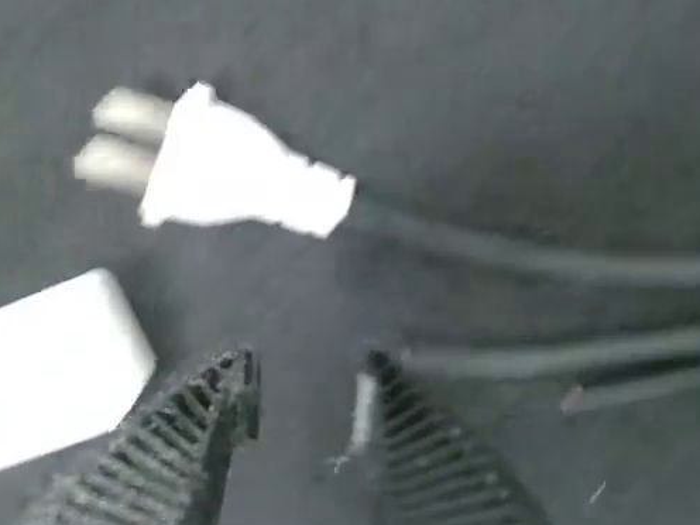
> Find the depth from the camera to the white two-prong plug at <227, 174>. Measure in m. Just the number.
0.144
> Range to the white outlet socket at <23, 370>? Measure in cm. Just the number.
15.5
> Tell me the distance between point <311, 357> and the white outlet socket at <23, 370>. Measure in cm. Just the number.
7.2
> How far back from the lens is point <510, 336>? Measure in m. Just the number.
0.157
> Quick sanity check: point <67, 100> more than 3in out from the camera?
yes
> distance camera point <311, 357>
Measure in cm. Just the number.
15.9
